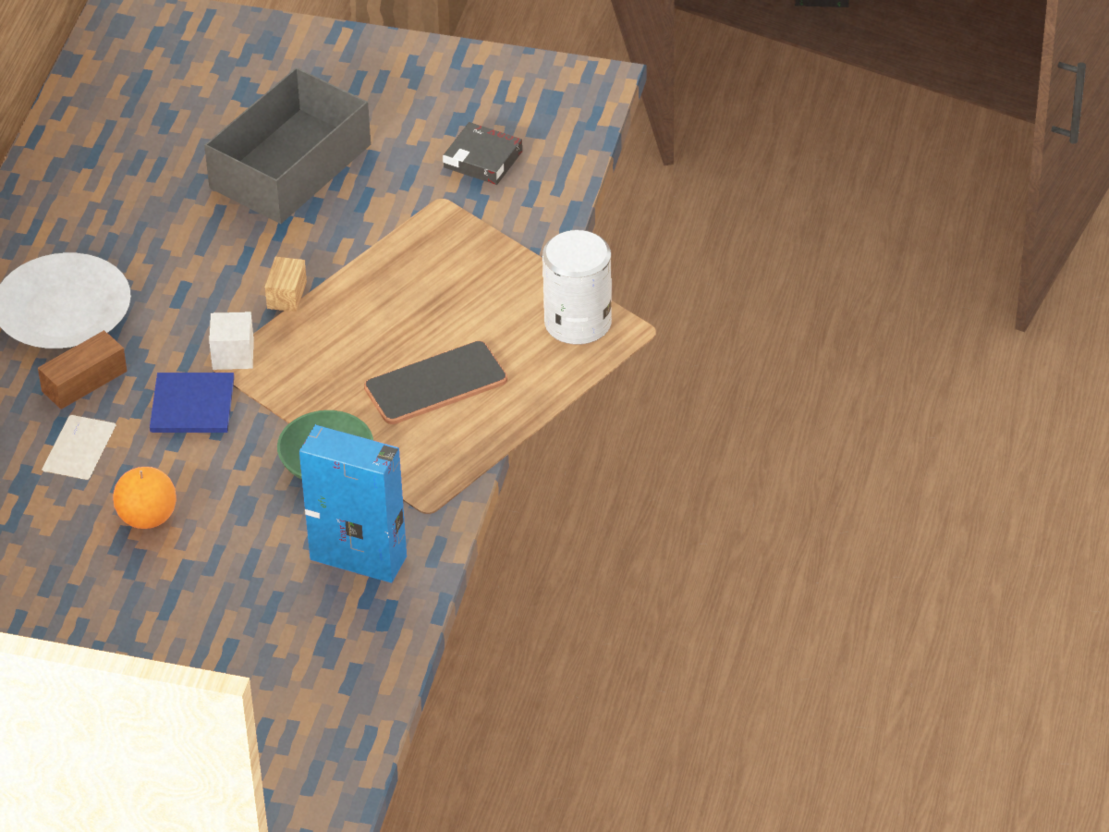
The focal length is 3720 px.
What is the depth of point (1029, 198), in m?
4.83
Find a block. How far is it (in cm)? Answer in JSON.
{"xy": [286, 284], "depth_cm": 411.6}
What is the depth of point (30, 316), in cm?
413.4
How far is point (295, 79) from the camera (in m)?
4.33
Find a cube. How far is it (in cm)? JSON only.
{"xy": [231, 340], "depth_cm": 404.1}
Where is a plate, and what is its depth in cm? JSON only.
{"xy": [62, 299], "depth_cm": 415.2}
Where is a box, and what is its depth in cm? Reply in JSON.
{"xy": [353, 503], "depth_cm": 378.4}
